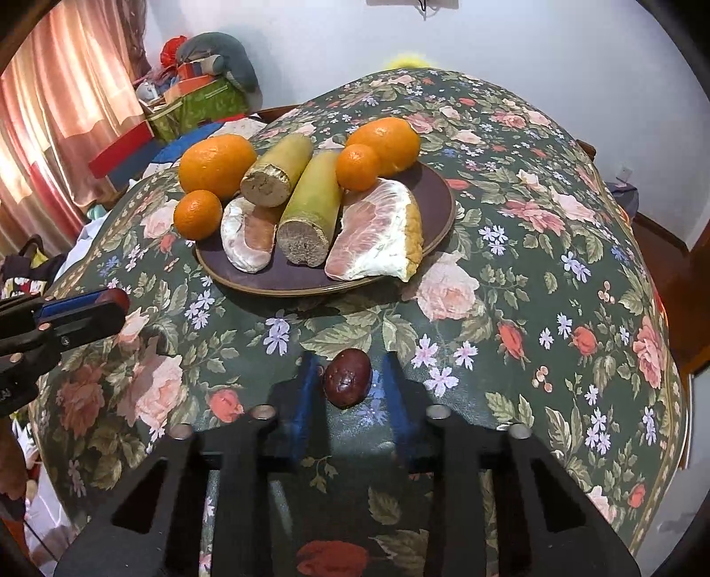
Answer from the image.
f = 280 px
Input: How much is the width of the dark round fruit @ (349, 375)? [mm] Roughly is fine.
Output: about 21 millimetres
